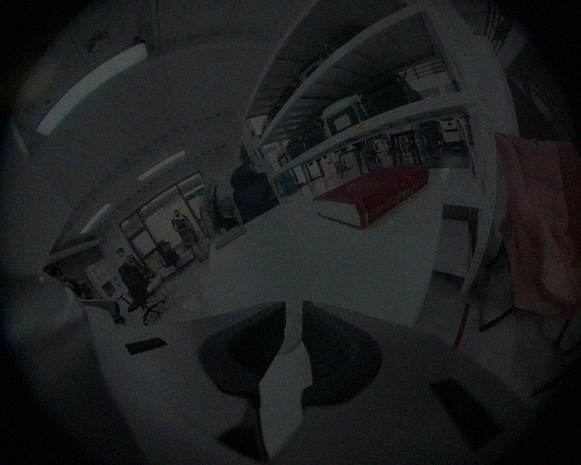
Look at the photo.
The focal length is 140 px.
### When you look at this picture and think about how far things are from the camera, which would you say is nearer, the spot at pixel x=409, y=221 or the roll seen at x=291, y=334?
the roll seen at x=291, y=334

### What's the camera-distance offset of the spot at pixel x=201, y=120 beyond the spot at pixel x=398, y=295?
around 203.2 cm

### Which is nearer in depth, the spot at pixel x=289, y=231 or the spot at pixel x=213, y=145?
the spot at pixel x=289, y=231

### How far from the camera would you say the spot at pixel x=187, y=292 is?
around 224.4 cm

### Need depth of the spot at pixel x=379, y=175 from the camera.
around 32.5 cm

